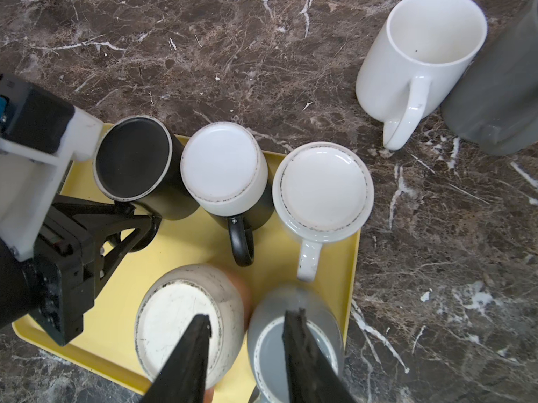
Operator: Which lies at a greater distance from the gripper's fingertips, the tray seen at (192, 240) or the grey mug seen at (516, 93)?
A. the tray B. the grey mug
Robot: B.
Operator: what side of the white mug seen at (432, 35) is the gripper on, horizontally speaking, in this image?
A. right B. left
Robot: B.
Operator: With the tray seen at (192, 240) as the fixed target, is the white mug seen at (432, 35) moved down or up in the image?
A. down B. up
Robot: A.
